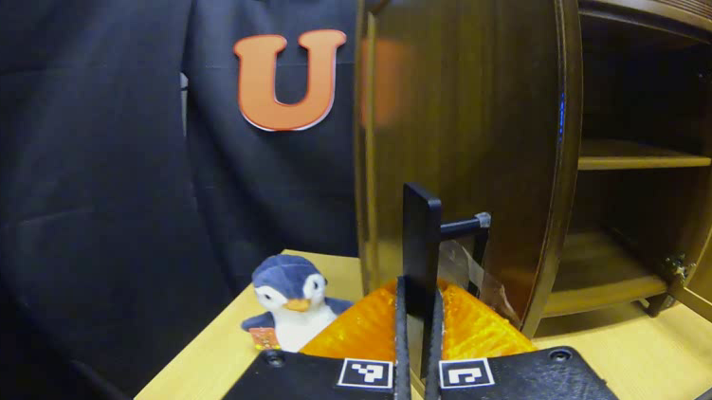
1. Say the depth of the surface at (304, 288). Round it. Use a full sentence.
Along the camera's viewing axis, the surface at (304, 288) is 15in out.
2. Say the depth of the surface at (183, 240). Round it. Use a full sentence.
Along the camera's viewing axis, the surface at (183, 240) is 30in out.
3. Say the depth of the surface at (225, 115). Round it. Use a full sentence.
Along the camera's viewing axis, the surface at (225, 115) is 30in out.
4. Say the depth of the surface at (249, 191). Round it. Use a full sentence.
Along the camera's viewing axis, the surface at (249, 191) is 33in out.
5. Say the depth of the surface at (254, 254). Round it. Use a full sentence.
Along the camera's viewing axis, the surface at (254, 254) is 37in out.
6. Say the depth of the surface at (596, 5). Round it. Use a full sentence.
Along the camera's viewing axis, the surface at (596, 5) is 8in out.
